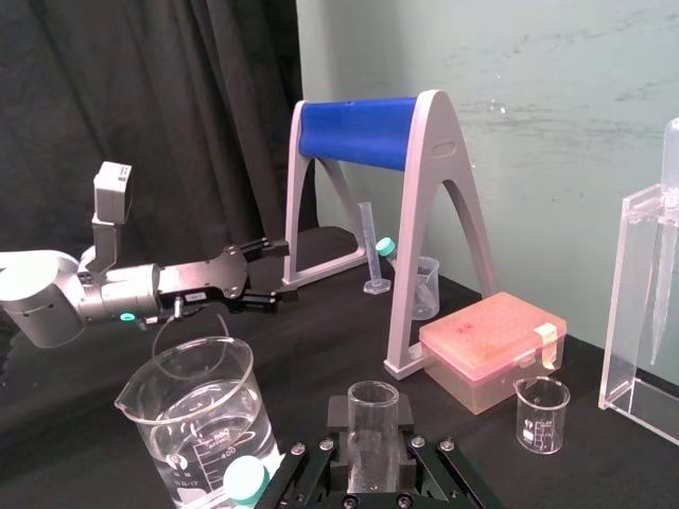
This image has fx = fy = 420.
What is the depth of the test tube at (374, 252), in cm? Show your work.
True size ≈ 11.3 cm
Endpoints: (372, 217), (377, 293)
Size in the image = √((377 − 372)² + (293 − 217)²) = 76 px
Distance from the camera = focal length × true size ÷ size in the image = 420 × 11.3 ÷ 76 = 62.4 cm
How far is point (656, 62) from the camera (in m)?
0.530
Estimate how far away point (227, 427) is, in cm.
28.6
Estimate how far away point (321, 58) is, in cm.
127.2
